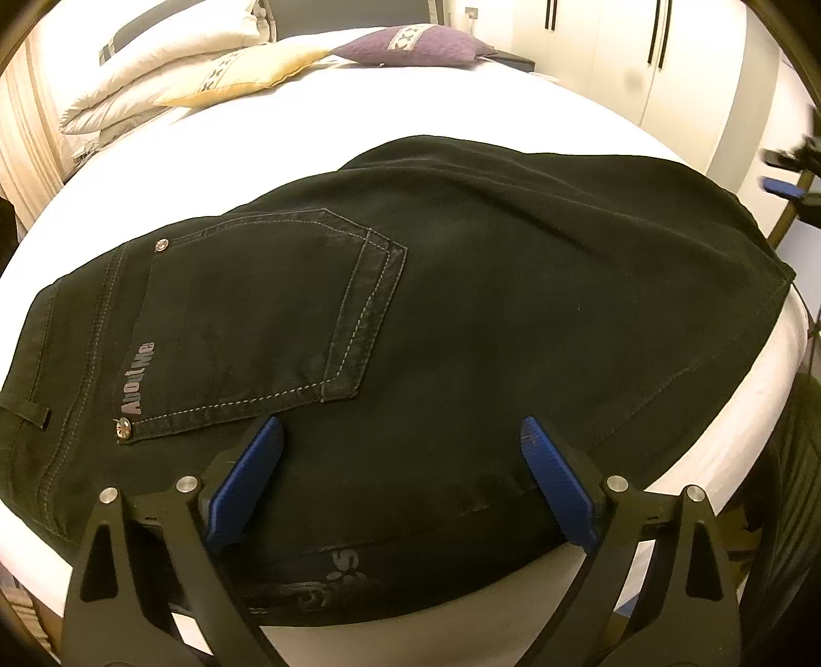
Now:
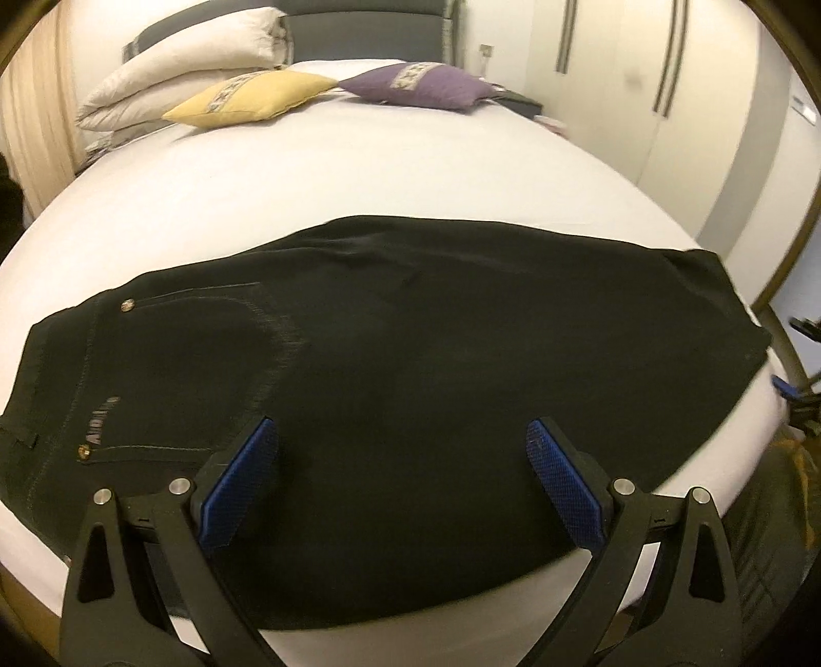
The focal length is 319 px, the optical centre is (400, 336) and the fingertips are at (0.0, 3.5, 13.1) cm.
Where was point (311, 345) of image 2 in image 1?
[408, 254]
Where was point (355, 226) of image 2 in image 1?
[404, 147]
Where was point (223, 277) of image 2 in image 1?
[274, 208]
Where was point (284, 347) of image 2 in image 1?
[375, 258]
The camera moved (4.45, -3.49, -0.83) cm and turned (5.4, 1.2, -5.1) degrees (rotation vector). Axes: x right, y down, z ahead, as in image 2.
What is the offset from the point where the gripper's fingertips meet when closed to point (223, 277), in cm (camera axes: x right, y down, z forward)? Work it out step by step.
Same point in image 1: (274, 208)
Lens distortion: too large to triangulate
Depth by eye ≈ 19.5 cm
Right of the camera ≈ -12.4 cm
Down from the camera ≈ -4.1 cm
Offset = (right, down, depth) - fingertips = (-12.4, -4.1, 19.5) - (0.0, 3.5, 13.1) = (-12.4, -7.6, 6.4) cm
Between the fingers? no
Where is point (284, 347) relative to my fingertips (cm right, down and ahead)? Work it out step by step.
Same point in image 1: (375, 258)
Lens distortion: small
Without the rotation = (375, 258) rotated by (-5.4, -1.2, 5.1) degrees = (374, 287)
Shift in x = 374 - 284 = 90 px
Pixels from centre = 374 - 400 = -26 px
Depth = (focal length × move right - pixels from centre × move ahead) / shift = (319 × 4.45 - (-26) × (-0.83)) / 90 = (1419.55 - 21.58) / 90 = 1397.97 / 90 = 15.5 cm
Right of the camera ≈ -6.0 cm
Down from the camera ≈ 0.5 cm
Offset = (right, down, depth) - fingertips = (-6.0, 0.5, 15.5) - (0.0, 3.5, 13.1) = (-6.0, -3.0, 2.4) cm
Between the fingers? no
